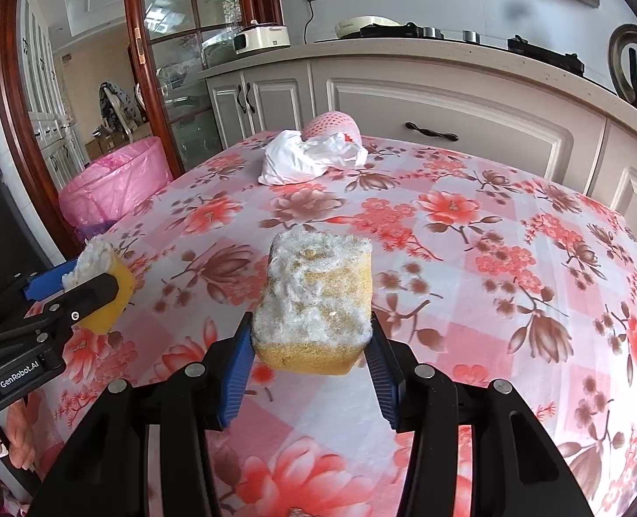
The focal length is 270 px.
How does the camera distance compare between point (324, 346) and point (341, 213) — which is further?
point (341, 213)

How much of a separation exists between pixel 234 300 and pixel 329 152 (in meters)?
0.191

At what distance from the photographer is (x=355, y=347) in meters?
0.099

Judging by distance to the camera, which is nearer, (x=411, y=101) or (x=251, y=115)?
(x=411, y=101)

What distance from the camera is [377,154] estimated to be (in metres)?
0.394

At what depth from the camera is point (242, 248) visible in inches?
10.02

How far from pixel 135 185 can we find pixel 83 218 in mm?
113

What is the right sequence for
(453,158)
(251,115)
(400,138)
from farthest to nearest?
(251,115)
(400,138)
(453,158)

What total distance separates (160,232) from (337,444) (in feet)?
0.992

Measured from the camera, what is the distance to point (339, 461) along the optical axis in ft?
0.380

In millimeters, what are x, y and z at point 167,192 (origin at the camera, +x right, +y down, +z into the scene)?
(-247, -108, 384)

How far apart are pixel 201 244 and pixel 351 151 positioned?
0.189m

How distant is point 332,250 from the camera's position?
0.401ft

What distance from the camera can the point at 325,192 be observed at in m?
0.317

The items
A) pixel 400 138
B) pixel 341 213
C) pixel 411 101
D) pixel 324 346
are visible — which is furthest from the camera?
pixel 400 138

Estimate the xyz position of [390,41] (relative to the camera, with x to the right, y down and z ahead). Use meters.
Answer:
(0.153, -0.445, 0.407)

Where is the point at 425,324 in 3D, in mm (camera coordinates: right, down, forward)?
(75, 46, 174)

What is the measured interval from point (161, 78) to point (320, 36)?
0.870 meters

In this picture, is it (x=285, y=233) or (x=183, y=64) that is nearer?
(x=285, y=233)

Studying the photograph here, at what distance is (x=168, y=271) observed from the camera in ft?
0.790

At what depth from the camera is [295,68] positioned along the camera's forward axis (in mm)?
659

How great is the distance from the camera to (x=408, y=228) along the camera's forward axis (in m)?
0.253

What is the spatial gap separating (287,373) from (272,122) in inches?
37.23
